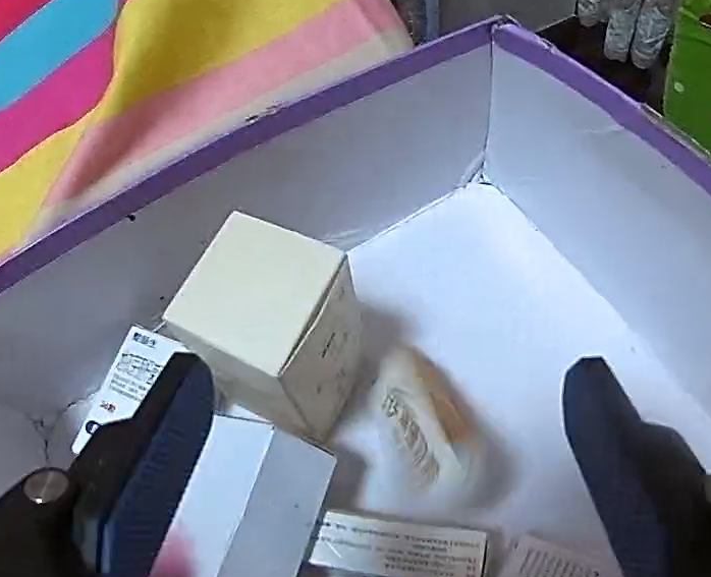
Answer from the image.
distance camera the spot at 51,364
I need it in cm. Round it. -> The spot at 51,364 sits about 27 centimeters away.
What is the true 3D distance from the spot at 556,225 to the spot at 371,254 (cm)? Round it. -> Roughly 10 centimeters in a straight line.
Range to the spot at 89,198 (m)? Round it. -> That's 0.22 meters.
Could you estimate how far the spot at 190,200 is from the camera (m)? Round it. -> Around 0.24 meters.
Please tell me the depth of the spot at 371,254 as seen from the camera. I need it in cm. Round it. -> The camera is 33 centimeters from the spot at 371,254.
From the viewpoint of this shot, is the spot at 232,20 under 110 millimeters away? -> No
